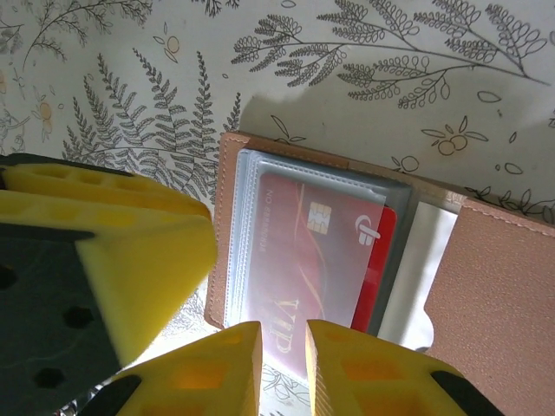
Should you shift left or right to be lined up with the red credit card seen at (315, 236)?

Right.

Which direction, left or right, aligns the end effector with the card holder seen at (490, 301)?

Right.

Would moving the gripper 3 cm in its pointing direction leave it still before the red credit card seen at (315, 236)? (yes/no)

Yes.

How far should I advance the hand so its fingertips are level with the card holder seen at (490, 301)?

Approx. 1.2 cm.

